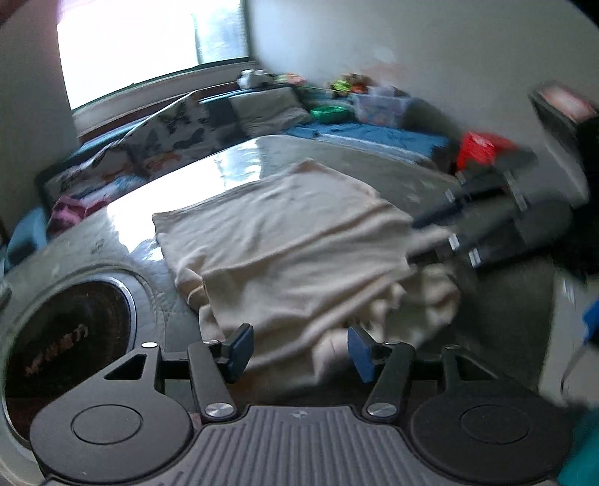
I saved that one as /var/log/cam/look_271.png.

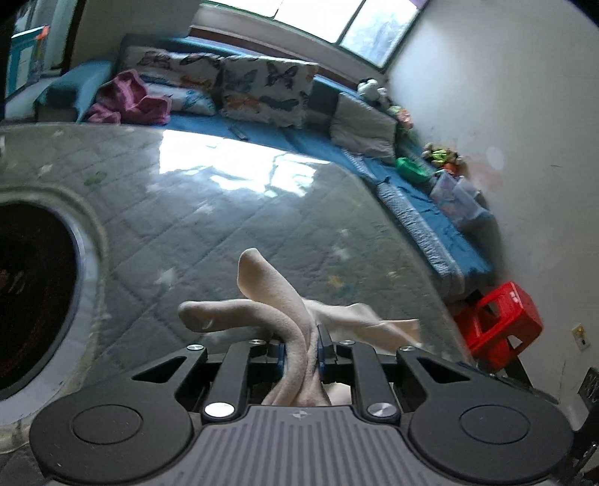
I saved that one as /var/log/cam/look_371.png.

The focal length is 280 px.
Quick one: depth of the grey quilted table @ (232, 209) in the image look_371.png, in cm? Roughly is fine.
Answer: Maybe 36 centimetres.
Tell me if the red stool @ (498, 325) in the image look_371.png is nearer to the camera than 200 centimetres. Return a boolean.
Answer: true
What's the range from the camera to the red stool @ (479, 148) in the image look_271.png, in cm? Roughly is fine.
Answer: The camera is 115 centimetres from the red stool @ (479, 148) in the image look_271.png.
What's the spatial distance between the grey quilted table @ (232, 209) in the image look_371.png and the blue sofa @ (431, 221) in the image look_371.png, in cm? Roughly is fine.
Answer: That's roughly 151 centimetres.
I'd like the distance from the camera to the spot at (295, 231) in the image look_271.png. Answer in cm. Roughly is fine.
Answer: The camera is 31 centimetres from the spot at (295, 231) in the image look_271.png.
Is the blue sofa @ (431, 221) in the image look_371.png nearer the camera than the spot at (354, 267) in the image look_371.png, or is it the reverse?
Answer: The spot at (354, 267) in the image look_371.png, I think.
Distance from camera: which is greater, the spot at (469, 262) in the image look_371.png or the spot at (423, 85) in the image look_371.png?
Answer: The farther one is the spot at (423, 85) in the image look_371.png.
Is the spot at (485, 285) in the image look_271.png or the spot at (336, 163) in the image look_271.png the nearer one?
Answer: the spot at (485, 285) in the image look_271.png
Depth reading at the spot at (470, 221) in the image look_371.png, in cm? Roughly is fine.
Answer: The depth is 163 centimetres.
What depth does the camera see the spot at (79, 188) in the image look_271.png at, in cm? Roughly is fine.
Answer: I'd estimate 121 centimetres.
